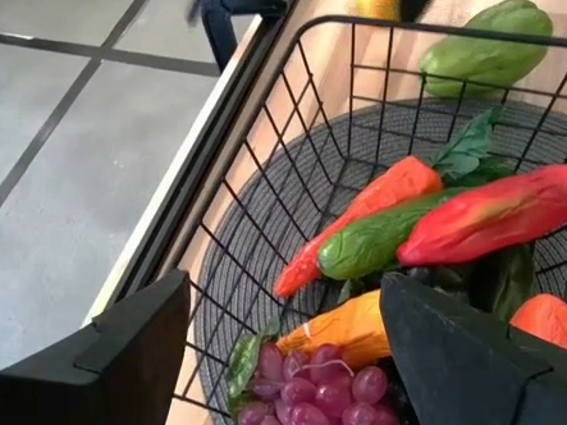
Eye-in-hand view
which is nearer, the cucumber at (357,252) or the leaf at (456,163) The cucumber is the nearer one.
